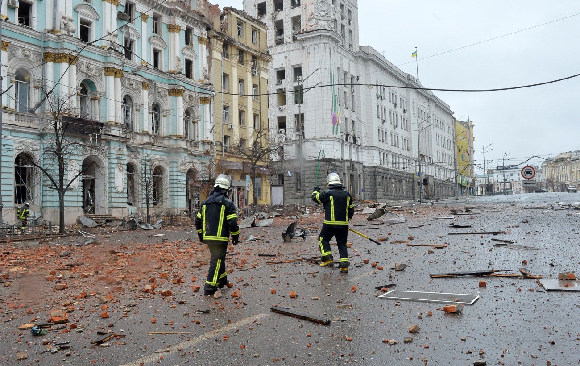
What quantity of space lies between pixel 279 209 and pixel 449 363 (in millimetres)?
33432

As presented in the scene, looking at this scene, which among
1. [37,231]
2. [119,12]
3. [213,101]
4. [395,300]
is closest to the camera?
[395,300]

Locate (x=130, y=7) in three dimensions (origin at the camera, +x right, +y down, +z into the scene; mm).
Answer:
(-11810, -12930, 34375)

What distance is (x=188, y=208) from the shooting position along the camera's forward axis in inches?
1560

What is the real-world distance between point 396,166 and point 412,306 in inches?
2714

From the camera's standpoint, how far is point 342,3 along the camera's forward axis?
62375mm

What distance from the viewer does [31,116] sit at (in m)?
26.4

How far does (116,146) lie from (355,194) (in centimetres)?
3479

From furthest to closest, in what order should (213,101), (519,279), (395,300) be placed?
(213,101)
(519,279)
(395,300)

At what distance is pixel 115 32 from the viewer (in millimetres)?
31969

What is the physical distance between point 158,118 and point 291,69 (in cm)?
2561

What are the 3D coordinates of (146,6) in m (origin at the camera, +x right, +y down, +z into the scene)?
(-10.88, -13.30, 35.19)

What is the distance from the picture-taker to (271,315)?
6035 mm

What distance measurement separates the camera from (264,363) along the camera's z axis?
14.2 ft

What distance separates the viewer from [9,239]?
18500mm

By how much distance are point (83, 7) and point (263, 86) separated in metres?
21.9

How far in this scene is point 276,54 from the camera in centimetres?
5934

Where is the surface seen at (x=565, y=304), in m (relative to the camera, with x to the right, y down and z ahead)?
(3.53, 1.56, 5.97)

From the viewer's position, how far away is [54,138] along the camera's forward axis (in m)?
26.8

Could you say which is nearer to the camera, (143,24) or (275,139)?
(143,24)

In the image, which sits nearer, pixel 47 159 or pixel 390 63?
pixel 47 159

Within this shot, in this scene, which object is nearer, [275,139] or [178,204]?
[178,204]

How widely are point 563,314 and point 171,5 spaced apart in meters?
37.0
